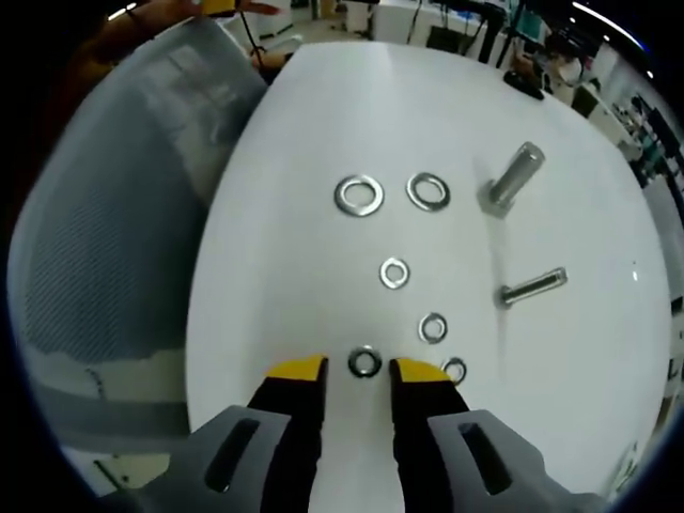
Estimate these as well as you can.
Tell me whether point <406, 226> is closer to the camera than point <301, 330>. (yes/no)
Answer: No.
what is distance of point <517, 217> to the camera
Answer: About 6.0 in.
How far into the scene is point <415, 293>, counting from the camera?
Answer: About 5.3 in.
Need depth of point <529, 175> from the camera.
Answer: About 4.3 in.
Let me check the distance from point <301, 330> to point <406, 226>.
Answer: About 3.8 in.
Where along the depth axis is point <420, 281>, counting from the camera?
Answer: About 5.4 in.
